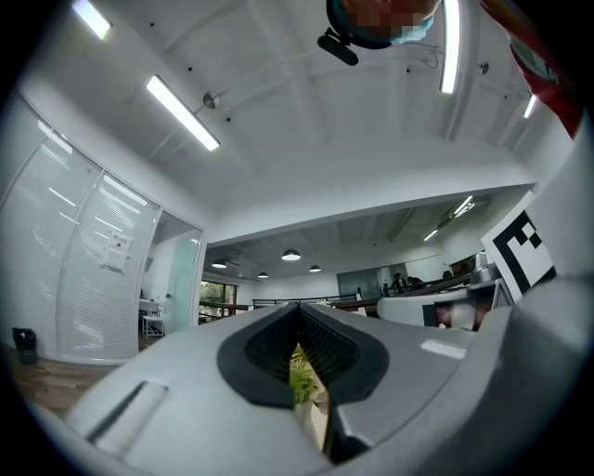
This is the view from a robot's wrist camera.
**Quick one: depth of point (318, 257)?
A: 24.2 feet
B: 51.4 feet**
A

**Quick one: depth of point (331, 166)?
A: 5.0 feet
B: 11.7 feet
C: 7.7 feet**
C

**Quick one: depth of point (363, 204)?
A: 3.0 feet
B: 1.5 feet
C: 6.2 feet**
C

